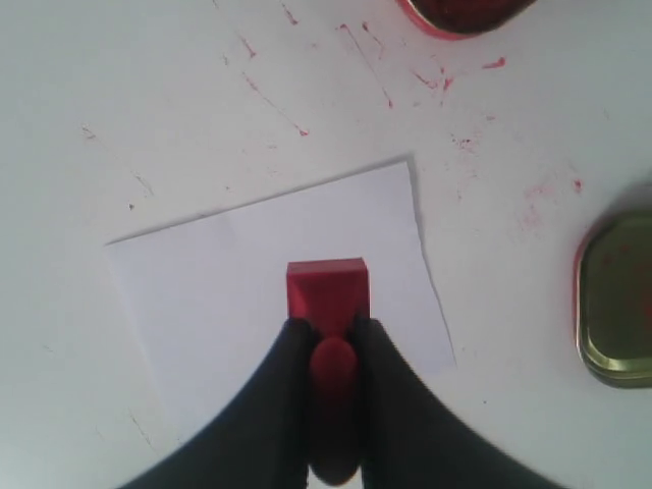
Looking at the spot at (466, 459) and the spot at (31, 35), what sits nearer the lens is the spot at (466, 459).
Measured from the camera, the spot at (455, 373) is 24.3 centimetres away.
From where the picture was taken, the spot at (295, 285) is about 11.6 centimetres away.
A straight line from the spot at (89, 395) to the spot at (295, 285) would be 18.6 centimetres long.
